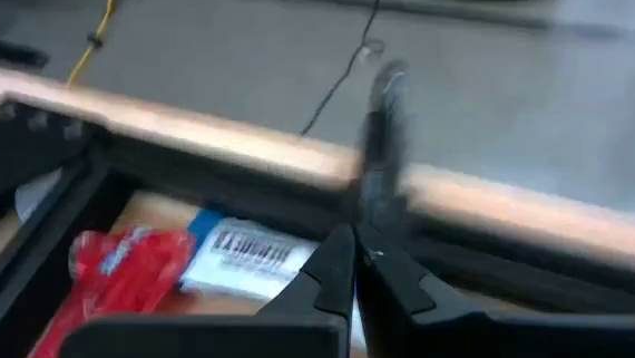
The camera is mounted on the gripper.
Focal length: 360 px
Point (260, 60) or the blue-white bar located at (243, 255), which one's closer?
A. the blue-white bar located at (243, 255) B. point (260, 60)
A. the blue-white bar located at (243, 255)
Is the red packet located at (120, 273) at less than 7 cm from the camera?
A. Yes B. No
B. No
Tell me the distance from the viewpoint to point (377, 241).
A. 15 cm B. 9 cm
B. 9 cm
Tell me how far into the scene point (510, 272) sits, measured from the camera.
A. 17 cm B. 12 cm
B. 12 cm
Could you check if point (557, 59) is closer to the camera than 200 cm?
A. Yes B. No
A. Yes
